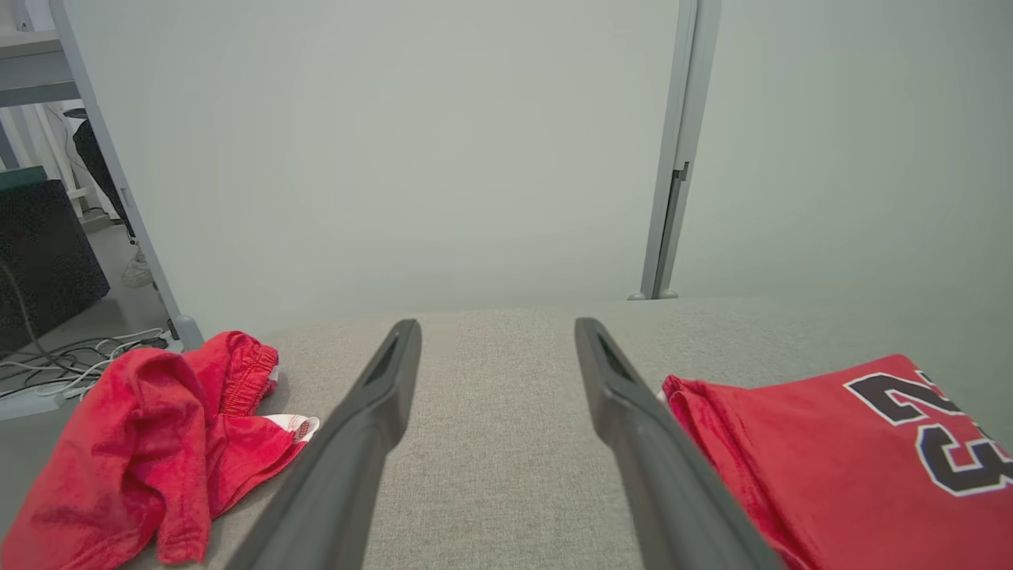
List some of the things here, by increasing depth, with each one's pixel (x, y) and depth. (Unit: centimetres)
1. folded red jersey: [868, 466], 22.2 cm
2. crumpled red cloth: [165, 442], 23.2 cm

